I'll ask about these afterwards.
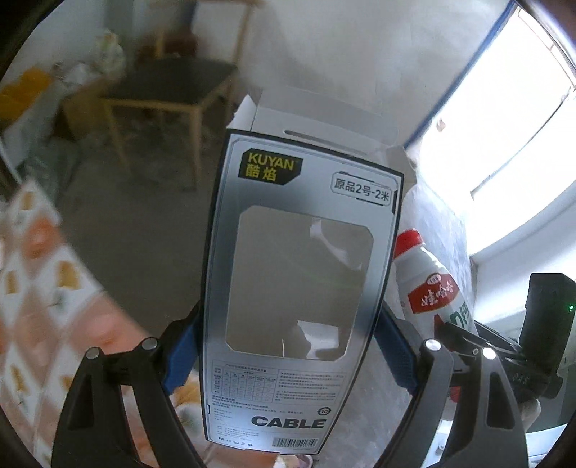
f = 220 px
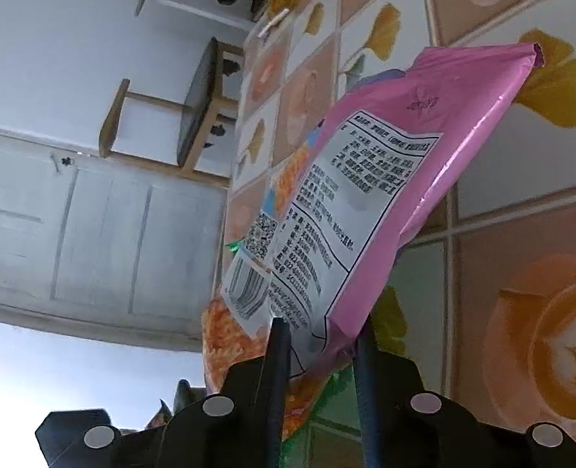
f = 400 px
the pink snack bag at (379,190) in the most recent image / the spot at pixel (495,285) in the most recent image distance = 61 mm
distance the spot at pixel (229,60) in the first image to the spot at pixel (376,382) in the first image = 1334 mm
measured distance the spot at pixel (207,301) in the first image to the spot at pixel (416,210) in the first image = 1381 mm
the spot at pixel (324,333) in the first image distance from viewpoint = 90 mm
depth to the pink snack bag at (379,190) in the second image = 113 mm
